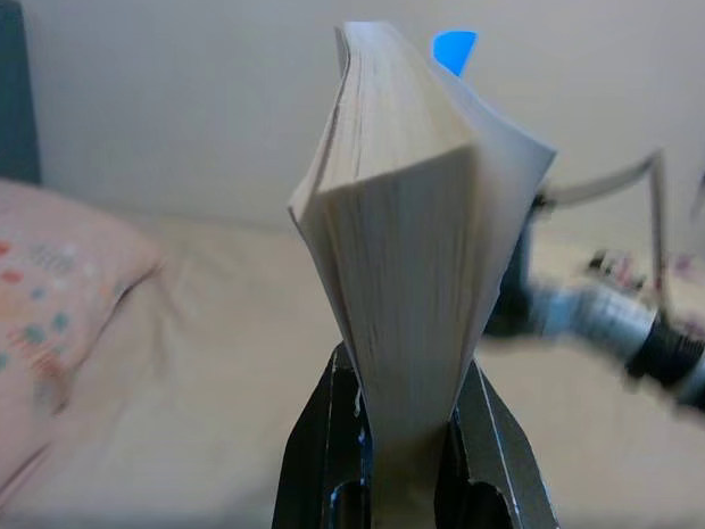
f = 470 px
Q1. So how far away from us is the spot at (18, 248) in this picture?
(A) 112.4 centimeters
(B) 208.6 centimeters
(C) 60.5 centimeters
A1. C

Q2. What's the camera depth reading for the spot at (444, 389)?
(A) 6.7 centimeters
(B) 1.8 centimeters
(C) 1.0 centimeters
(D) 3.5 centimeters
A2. A

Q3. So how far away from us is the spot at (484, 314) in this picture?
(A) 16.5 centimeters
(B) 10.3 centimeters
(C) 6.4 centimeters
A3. C

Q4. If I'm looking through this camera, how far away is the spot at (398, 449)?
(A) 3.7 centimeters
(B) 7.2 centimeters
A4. B

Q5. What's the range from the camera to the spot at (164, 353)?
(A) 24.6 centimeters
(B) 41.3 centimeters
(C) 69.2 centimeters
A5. C

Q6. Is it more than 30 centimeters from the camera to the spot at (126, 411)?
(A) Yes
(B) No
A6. A

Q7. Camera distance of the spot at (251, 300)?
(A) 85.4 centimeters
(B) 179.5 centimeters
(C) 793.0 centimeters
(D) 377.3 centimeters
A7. A

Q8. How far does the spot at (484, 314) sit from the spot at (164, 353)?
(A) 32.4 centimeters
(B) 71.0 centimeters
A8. B

